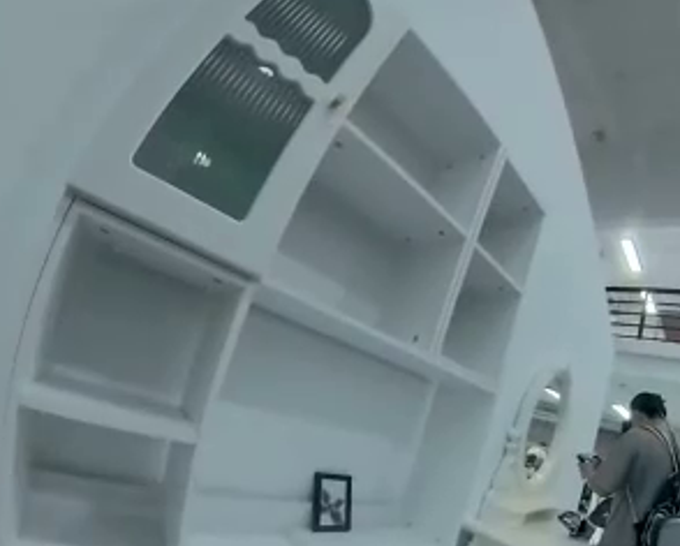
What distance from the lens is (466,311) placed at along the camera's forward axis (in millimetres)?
1150

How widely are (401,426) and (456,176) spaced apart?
80.3cm

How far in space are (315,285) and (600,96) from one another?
5171 mm

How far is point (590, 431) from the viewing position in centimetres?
191.0

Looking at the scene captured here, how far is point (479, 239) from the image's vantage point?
1.274 metres

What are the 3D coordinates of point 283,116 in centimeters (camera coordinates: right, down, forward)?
(-10.6, -26.5, 65.4)

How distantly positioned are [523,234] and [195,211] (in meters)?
0.995

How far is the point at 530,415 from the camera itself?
1.393 meters

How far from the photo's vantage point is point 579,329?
181.4 centimetres

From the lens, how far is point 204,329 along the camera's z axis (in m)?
0.762

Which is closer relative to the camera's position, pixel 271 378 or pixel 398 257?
pixel 271 378

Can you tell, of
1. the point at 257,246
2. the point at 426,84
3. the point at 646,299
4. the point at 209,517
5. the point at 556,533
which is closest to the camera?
the point at 257,246

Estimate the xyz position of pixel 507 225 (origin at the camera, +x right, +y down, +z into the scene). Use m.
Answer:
(0.576, -0.199, 1.208)

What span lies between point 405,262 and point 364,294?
0.507 ft

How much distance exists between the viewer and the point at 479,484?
123.7 centimetres

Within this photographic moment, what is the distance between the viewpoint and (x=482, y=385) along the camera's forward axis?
0.892 meters

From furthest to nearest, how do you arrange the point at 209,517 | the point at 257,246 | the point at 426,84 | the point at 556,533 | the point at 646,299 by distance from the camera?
the point at 646,299 → the point at 556,533 → the point at 426,84 → the point at 209,517 → the point at 257,246

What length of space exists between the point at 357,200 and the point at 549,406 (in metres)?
1.498

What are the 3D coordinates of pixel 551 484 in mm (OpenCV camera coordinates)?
(1121, 1160, 1459)

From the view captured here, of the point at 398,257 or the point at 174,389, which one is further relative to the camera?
the point at 398,257

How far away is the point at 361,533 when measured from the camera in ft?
2.810

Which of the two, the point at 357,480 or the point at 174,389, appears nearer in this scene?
the point at 174,389

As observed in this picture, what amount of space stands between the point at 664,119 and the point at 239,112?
5.527 meters
